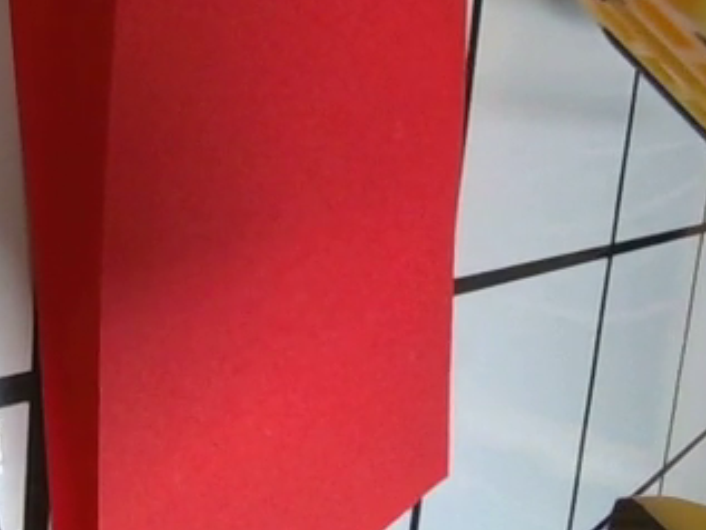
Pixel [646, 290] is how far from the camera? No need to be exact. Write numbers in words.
Thirty-one centimetres.

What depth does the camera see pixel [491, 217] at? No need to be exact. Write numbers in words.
Twenty centimetres.

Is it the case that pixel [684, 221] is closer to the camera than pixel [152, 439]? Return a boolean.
False

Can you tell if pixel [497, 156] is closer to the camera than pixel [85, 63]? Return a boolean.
False

